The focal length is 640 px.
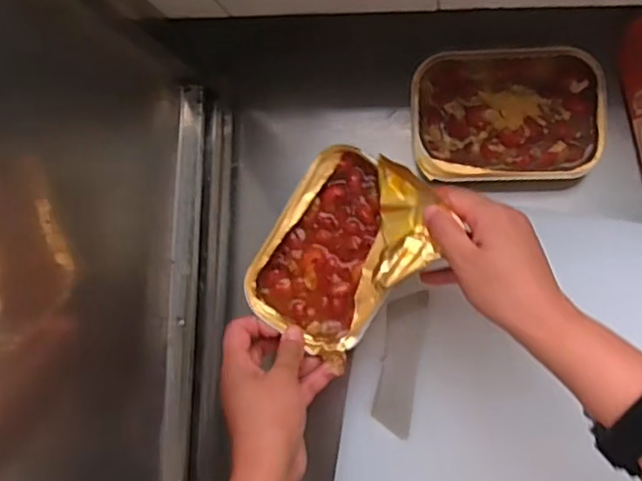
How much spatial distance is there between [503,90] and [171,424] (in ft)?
1.262

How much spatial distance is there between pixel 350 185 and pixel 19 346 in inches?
10.53

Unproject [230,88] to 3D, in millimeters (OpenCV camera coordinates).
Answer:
(-82, -143, 604)

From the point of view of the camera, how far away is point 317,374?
514mm

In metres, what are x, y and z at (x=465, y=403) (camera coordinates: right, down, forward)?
(0.123, 0.136, 0.531)

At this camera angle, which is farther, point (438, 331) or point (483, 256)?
point (438, 331)

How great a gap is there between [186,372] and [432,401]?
0.668ft

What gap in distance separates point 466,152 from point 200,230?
23.4 centimetres

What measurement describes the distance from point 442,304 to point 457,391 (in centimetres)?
7.3

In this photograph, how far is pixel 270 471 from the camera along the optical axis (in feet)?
1.380

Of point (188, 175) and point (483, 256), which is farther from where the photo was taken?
point (188, 175)

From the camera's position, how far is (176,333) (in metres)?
0.528

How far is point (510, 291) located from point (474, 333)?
5.54 inches

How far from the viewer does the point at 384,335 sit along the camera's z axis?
1.826 feet

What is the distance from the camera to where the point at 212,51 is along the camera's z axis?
567 millimetres

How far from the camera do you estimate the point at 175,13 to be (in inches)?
18.36

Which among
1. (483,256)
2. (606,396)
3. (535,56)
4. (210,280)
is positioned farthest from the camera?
(210,280)

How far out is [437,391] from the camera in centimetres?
54.0

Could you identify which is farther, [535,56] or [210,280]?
[210,280]

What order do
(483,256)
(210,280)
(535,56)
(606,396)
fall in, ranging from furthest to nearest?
(210,280)
(535,56)
(483,256)
(606,396)

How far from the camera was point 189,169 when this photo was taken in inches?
20.98

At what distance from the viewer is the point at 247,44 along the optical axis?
23.72 inches

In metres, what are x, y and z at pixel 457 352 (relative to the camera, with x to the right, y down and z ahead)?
(0.118, 0.094, 0.536)
